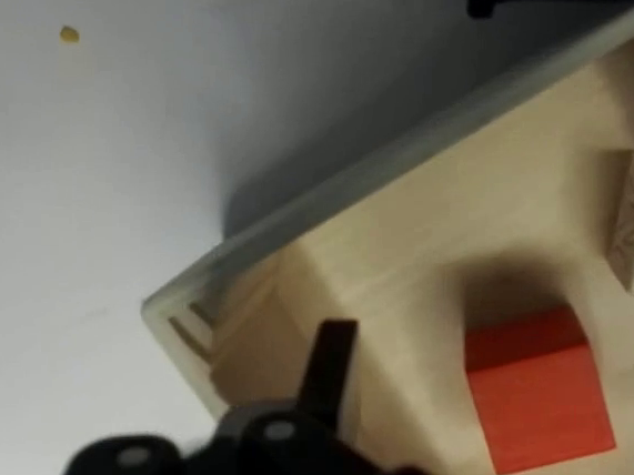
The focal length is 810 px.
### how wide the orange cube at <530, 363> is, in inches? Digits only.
1.2

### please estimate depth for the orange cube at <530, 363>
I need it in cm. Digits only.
19.0

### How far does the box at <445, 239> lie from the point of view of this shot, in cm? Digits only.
21.3

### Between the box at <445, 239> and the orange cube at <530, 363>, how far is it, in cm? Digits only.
4.2

